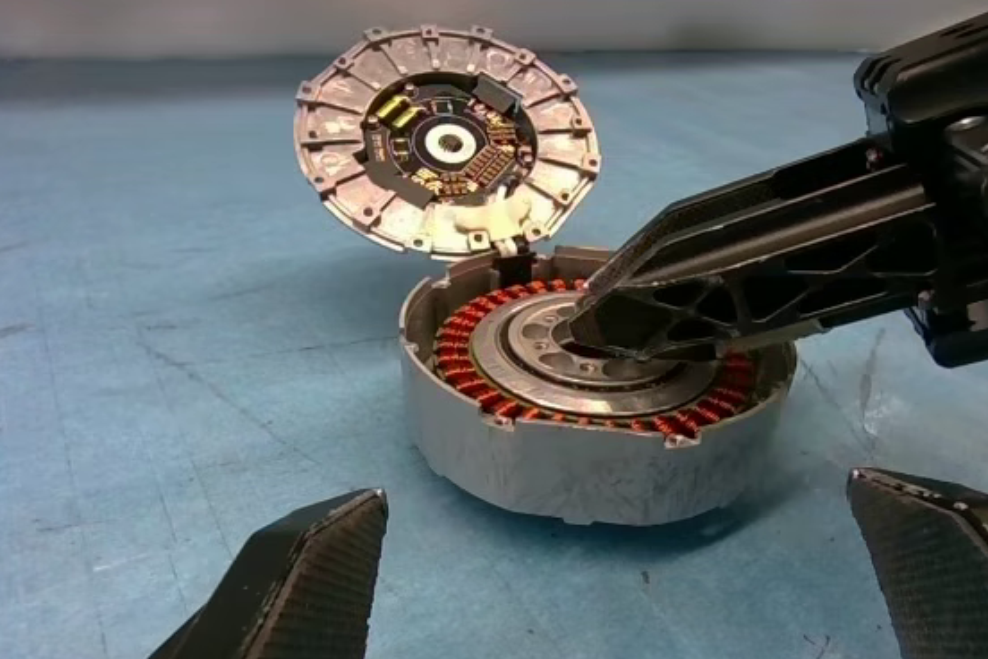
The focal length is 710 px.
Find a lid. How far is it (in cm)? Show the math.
Position in the image: (446, 142)
Opposite edges: (298, 153), (593, 132)
Apparent size = √((593 - 298)² + (153 - 132)²) = 296 px
True size ≈ 8.8 cm
Distance from the camera = focal length · true size / apparent size = 710 · 8.8 / 296 = 21.1 cm
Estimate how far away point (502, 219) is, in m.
0.206
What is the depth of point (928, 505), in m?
0.084
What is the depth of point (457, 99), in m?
0.220
